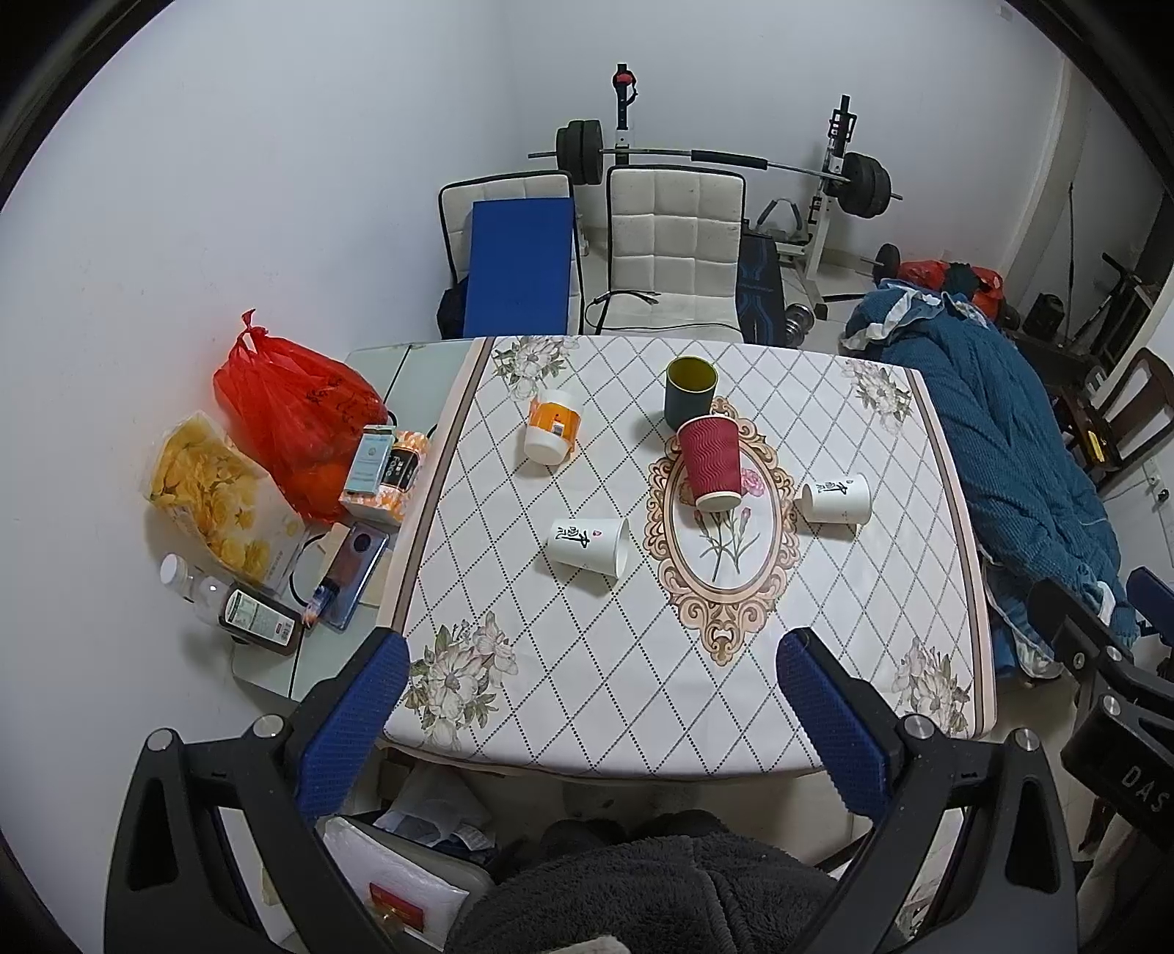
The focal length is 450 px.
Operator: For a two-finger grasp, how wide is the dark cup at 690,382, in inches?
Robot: 2.6 inches.
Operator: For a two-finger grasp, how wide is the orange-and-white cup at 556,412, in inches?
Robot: 2.7 inches.
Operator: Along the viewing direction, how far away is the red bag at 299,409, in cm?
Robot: 55.7 centimeters.
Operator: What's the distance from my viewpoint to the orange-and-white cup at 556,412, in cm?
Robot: 62.2 centimeters.
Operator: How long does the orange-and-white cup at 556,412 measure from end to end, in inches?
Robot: 4.4 inches.
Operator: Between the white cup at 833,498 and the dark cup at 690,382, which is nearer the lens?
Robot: The white cup.
